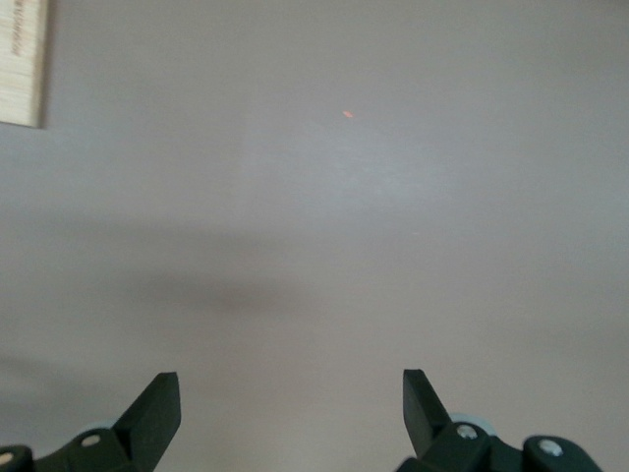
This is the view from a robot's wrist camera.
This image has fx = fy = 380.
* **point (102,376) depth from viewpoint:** 548 millimetres
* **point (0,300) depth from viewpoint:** 528 millimetres
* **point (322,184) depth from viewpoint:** 529 millimetres
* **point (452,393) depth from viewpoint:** 577 millimetres
